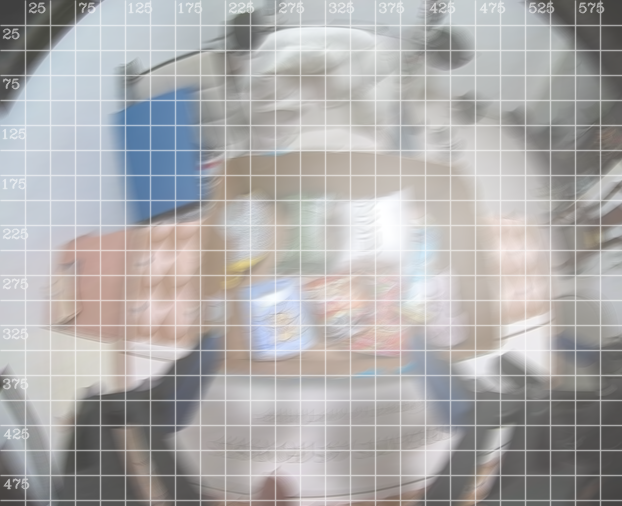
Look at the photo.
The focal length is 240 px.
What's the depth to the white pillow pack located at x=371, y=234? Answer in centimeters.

29.4 cm

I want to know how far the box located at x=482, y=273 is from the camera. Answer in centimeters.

24.6 cm

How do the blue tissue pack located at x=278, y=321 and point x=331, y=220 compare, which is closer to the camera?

The blue tissue pack located at x=278, y=321

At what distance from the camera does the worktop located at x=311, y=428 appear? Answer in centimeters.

27.4 cm

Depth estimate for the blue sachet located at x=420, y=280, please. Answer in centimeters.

28.2 cm

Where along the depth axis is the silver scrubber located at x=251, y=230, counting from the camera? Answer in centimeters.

31.5 cm

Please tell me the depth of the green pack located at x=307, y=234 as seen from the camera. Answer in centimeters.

30.8 cm

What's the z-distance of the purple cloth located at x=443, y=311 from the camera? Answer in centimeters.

27.2 cm

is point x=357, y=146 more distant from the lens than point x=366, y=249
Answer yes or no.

Yes

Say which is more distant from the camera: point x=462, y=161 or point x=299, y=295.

Point x=462, y=161

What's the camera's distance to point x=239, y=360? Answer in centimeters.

27.0 cm

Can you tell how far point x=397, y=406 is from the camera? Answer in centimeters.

28.3 cm

